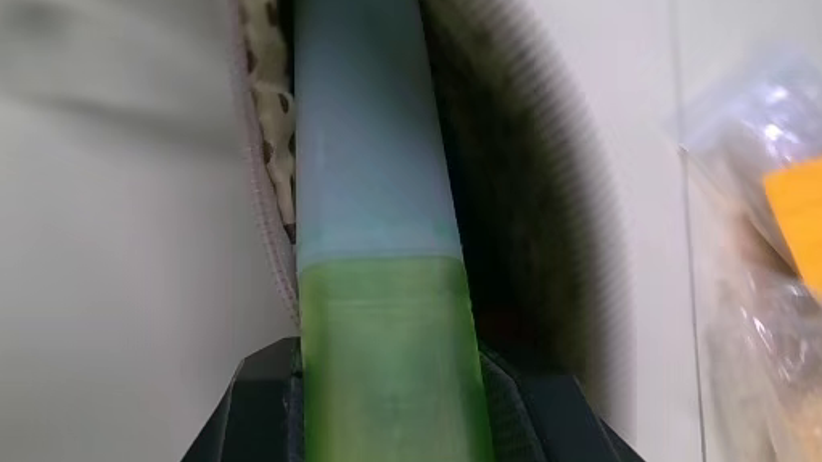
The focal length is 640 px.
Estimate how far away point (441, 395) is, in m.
0.080
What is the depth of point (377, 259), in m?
0.090
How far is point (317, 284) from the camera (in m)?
0.089
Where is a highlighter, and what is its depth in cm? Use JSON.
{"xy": [377, 226], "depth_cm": 9.2}
